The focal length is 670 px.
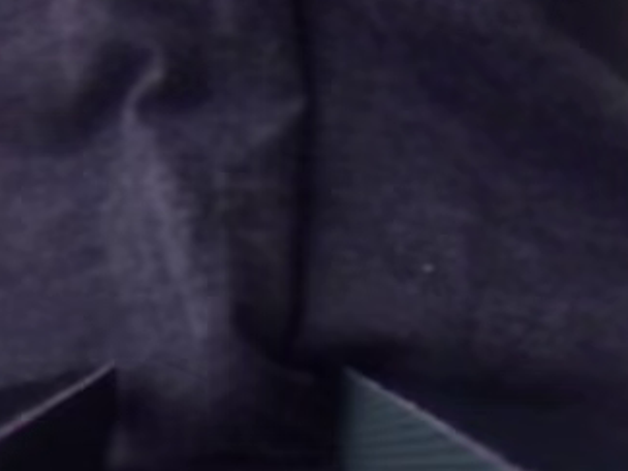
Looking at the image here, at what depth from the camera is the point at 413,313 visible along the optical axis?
10.9 cm

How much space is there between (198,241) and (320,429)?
0.131ft

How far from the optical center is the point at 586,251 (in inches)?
4.28

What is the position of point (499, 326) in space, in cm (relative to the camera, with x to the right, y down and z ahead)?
(3.1, 1.5, 10.7)

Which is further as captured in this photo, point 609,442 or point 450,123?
point 450,123

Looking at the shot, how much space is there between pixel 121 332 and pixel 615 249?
3.48 inches

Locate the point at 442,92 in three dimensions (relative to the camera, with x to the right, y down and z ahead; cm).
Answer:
(2.3, -2.4, 11.2)

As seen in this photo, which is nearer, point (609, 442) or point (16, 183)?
point (609, 442)

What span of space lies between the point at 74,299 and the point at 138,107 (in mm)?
37

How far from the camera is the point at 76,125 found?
11.8 cm

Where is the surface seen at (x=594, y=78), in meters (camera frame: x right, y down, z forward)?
(0.048, -0.026, 0.103)

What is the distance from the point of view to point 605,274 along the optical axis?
0.108 meters

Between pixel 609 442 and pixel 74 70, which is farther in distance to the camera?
pixel 74 70

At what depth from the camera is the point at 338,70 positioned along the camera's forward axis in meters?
0.115

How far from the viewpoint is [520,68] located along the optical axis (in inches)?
4.12

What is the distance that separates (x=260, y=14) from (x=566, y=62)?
0.053 metres

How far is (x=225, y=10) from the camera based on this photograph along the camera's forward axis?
11.2 cm

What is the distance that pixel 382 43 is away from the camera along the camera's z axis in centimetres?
11.3

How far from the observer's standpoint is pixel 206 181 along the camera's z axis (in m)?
0.110

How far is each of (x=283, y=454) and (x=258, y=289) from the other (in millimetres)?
32

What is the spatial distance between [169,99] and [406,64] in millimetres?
42
